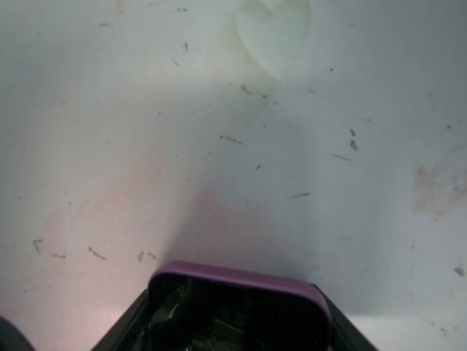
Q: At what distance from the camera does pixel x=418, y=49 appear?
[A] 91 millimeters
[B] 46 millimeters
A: A
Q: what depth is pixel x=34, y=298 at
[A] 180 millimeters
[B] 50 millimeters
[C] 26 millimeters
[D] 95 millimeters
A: D
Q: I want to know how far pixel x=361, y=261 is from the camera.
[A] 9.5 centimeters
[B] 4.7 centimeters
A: A
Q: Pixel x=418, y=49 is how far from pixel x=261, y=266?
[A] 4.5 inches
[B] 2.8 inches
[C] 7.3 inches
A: A
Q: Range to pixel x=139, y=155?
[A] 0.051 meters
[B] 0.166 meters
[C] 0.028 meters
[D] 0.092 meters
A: D
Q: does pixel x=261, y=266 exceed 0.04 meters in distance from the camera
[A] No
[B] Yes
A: B
